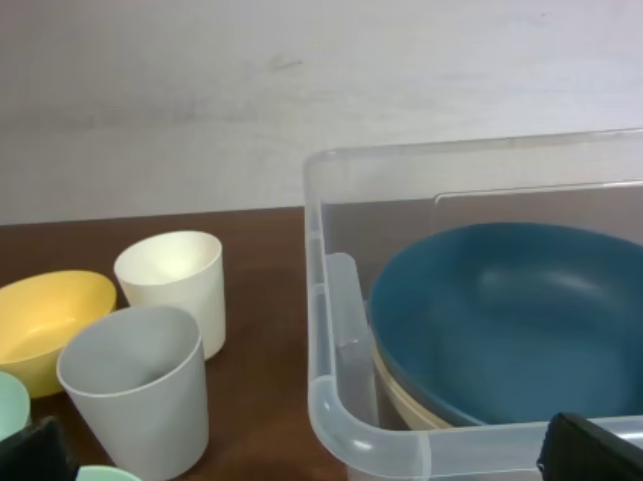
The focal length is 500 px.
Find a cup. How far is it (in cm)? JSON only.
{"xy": [169, 267], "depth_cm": 37.8}
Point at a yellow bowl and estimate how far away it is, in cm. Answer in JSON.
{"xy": [8, 335], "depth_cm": 39.8}
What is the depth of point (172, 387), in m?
0.25
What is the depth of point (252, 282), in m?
0.48
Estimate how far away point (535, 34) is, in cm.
53.1
